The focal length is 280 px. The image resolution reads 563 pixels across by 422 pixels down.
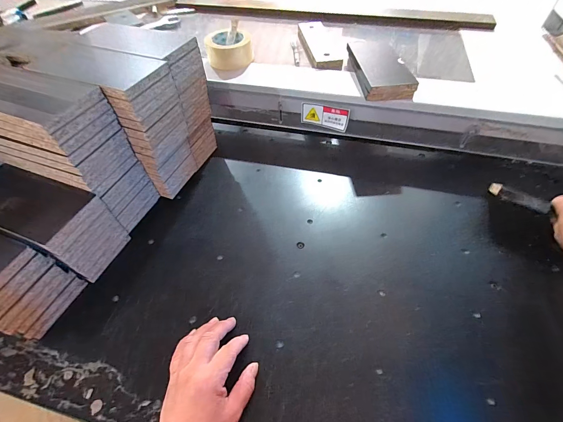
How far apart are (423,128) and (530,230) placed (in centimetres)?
25.7

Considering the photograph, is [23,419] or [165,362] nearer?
[165,362]

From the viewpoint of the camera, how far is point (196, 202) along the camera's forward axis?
0.551 meters

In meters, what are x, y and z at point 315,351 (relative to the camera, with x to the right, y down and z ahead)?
(0.045, 0.187, 0.377)

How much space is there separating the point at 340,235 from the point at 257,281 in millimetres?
161

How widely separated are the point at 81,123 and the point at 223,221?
0.843 feet

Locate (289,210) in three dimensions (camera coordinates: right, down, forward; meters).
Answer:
(0.016, 0.000, 0.521)

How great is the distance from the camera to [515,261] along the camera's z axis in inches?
17.86

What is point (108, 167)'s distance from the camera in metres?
0.422

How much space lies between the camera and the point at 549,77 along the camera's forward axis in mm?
580

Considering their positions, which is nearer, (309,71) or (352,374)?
(352,374)

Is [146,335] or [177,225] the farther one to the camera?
[177,225]

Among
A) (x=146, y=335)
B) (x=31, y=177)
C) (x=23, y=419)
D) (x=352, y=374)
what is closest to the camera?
(x=352, y=374)

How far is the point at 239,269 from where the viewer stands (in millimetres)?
459

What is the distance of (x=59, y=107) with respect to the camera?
1.173 ft

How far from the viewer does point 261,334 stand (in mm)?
389

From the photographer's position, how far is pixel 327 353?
0.375m

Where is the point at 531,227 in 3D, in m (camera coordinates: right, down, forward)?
(0.429, 0.028, 0.486)

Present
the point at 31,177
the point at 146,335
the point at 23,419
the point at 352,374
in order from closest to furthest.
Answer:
1. the point at 352,374
2. the point at 146,335
3. the point at 31,177
4. the point at 23,419

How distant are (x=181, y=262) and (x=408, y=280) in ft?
1.193

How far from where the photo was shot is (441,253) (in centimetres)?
46.4

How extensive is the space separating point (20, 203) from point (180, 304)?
272 millimetres

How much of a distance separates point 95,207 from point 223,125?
1.201 feet
